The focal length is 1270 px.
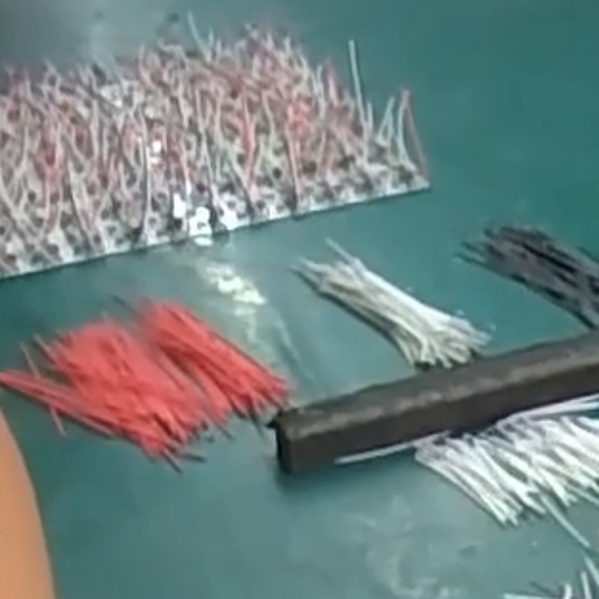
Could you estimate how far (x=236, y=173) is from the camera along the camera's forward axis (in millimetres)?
726

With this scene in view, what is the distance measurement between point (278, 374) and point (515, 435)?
4.26 inches

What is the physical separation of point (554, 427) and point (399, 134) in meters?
0.303

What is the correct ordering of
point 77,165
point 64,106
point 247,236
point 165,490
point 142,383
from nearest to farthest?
1. point 165,490
2. point 142,383
3. point 247,236
4. point 77,165
5. point 64,106

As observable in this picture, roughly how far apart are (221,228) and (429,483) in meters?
0.246

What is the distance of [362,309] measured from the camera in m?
0.588

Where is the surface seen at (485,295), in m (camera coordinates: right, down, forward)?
(0.086, -0.002, 0.602)

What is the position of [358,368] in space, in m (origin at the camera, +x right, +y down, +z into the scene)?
(0.025, 0.030, 0.557)

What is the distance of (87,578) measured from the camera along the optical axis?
42.7cm

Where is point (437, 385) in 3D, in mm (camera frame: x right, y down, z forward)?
(54, 34, 508)

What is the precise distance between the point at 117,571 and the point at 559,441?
0.580 ft

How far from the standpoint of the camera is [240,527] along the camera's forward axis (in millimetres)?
458

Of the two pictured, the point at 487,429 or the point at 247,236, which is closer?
the point at 487,429

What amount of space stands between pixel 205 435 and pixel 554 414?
0.450 ft

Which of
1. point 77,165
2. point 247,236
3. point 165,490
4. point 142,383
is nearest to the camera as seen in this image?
point 165,490

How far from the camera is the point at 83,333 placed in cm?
58.4

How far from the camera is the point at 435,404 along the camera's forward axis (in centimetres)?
49.9

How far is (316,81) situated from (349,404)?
0.384 meters

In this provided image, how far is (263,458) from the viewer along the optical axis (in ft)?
1.622

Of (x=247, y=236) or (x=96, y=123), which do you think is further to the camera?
(x=96, y=123)

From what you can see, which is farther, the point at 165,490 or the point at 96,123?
the point at 96,123

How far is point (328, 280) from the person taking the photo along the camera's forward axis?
0.613 m

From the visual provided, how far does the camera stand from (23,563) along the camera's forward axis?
30.3 cm
